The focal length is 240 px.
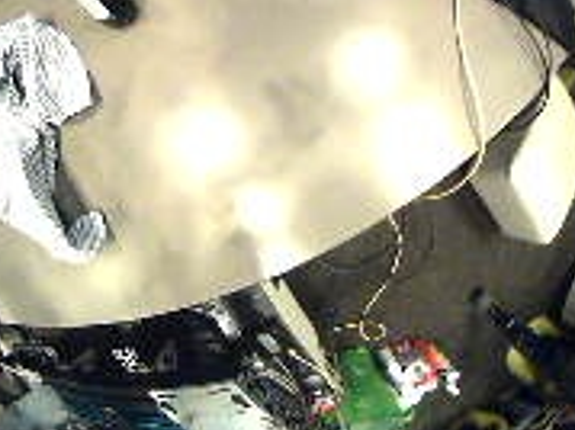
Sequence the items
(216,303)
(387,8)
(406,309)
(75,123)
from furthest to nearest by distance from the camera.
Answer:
(406,309), (216,303), (75,123), (387,8)

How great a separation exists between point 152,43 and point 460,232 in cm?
151.9

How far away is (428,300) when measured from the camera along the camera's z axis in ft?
4.181

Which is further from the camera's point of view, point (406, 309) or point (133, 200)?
point (406, 309)

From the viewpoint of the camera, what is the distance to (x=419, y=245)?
1.197 meters

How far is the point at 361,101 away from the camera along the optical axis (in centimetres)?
25.4

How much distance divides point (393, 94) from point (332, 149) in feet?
0.340

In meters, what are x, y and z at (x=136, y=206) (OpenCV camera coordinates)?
(-0.186, 0.003, 0.283)

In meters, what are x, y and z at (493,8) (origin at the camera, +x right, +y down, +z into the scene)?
(0.367, -0.302, 0.221)

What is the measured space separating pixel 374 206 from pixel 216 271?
0.199 metres

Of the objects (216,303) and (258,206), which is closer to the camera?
(258,206)

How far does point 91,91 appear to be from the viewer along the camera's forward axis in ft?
0.809

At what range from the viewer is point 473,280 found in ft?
4.170

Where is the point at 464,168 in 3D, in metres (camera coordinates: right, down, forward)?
(0.906, -0.161, 1.079)

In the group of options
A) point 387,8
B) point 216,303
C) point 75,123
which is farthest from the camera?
point 216,303

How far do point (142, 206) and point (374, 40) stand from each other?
14.21 inches

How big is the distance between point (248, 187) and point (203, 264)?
11.0cm

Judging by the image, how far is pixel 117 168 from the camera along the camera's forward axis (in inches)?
10.70

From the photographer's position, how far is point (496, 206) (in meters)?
0.893

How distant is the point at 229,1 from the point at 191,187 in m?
0.245

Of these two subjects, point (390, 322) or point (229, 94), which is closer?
point (229, 94)

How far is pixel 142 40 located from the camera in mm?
231

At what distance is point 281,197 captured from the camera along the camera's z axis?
0.915ft
